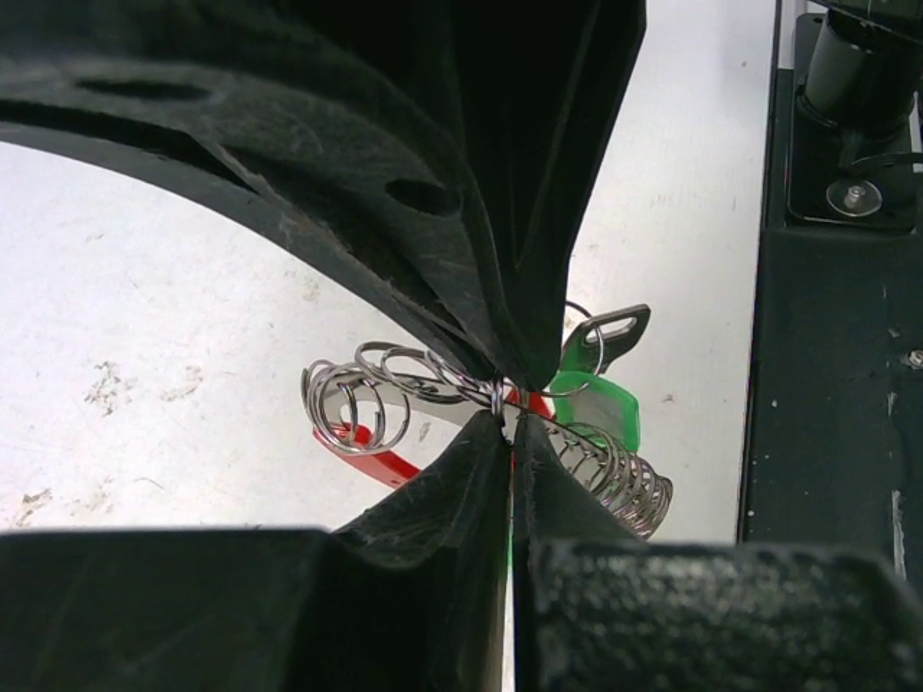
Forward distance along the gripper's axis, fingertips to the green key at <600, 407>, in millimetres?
9 mm.
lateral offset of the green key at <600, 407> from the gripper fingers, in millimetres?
22 mm right.
